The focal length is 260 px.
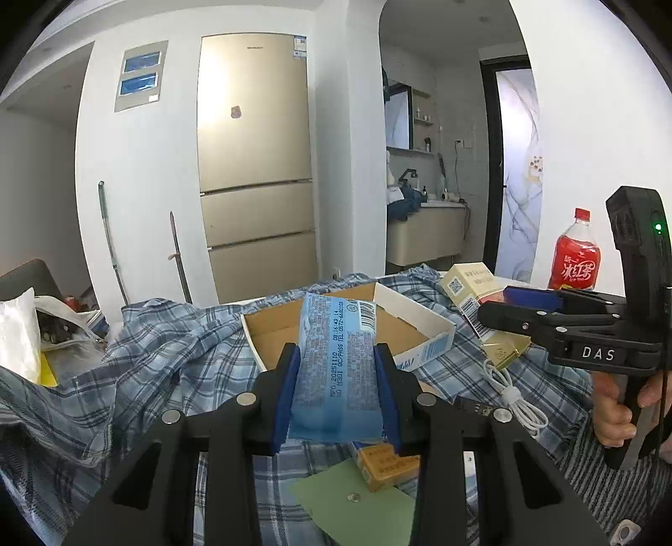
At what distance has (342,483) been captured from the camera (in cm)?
15.5

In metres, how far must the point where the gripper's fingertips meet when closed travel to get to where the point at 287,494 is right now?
0.14

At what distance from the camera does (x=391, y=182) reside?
1452 millimetres

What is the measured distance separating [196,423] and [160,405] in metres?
0.24

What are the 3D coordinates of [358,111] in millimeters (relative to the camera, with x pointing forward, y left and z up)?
(1194, -125, 948)

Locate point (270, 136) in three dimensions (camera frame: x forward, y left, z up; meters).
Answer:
(0.987, 0.291, 0.652)

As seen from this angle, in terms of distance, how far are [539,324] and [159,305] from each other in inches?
20.57

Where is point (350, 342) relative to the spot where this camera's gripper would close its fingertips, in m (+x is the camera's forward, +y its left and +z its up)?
(-0.016, -0.007, 0.008)

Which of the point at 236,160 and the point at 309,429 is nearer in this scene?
the point at 309,429

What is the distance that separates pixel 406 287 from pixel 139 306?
511mm

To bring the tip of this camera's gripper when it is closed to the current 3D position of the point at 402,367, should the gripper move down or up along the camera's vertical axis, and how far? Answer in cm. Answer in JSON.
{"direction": "down", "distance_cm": 6.0}

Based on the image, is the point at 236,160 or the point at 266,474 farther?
the point at 236,160

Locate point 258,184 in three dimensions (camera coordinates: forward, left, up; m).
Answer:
(1.046, 0.339, 0.437)

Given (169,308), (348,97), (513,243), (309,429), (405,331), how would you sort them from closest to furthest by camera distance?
(309,429) < (405,331) < (169,308) < (348,97) < (513,243)

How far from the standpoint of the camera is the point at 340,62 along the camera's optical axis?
3.615ft

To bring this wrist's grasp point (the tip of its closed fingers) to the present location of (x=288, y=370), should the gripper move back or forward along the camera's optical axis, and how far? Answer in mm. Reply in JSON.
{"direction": "back", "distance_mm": 40}

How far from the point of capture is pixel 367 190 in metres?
1.38

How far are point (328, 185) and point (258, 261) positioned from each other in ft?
2.43

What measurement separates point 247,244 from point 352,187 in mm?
642

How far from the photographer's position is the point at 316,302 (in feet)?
0.42

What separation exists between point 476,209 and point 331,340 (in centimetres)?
223.4

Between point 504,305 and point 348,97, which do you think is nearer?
point 504,305

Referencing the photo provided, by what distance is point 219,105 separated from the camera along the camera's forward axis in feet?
2.73

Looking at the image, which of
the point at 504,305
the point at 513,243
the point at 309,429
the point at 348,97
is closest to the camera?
the point at 309,429

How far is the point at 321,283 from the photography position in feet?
1.82

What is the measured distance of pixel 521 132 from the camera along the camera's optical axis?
1317 millimetres

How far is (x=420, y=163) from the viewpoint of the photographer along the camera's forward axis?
1983 millimetres
